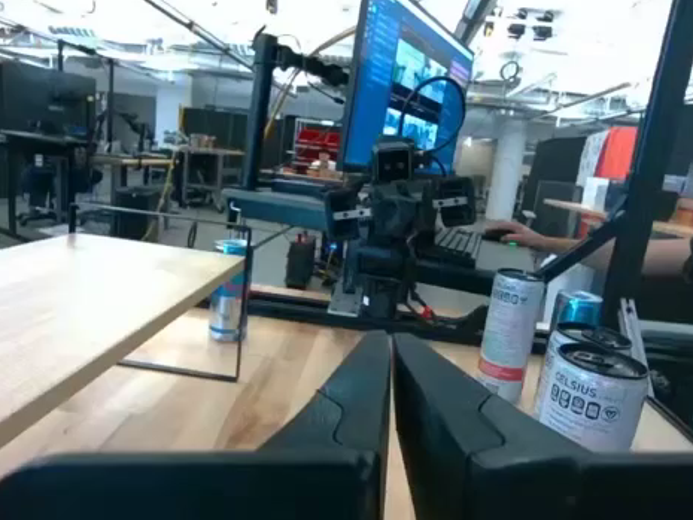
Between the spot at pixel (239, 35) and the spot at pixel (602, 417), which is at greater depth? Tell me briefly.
The spot at pixel (239, 35) is farther.
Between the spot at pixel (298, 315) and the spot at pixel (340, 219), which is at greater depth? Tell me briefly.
The spot at pixel (298, 315) is farther.
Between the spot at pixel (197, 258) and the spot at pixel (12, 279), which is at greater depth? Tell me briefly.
The spot at pixel (197, 258) is farther.
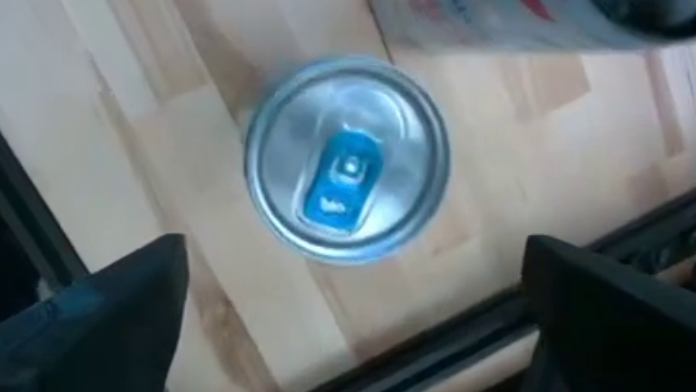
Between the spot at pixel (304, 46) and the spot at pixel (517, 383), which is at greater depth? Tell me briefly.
The spot at pixel (517, 383) is farther.
